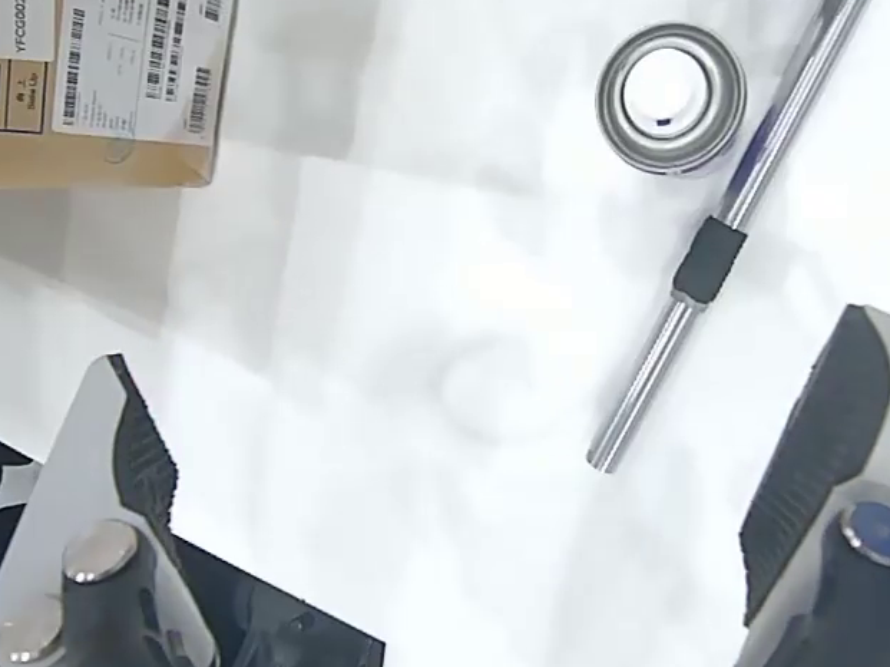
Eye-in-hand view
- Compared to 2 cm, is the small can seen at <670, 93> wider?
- Yes.
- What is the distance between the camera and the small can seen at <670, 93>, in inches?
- Roughly 7.6 in.
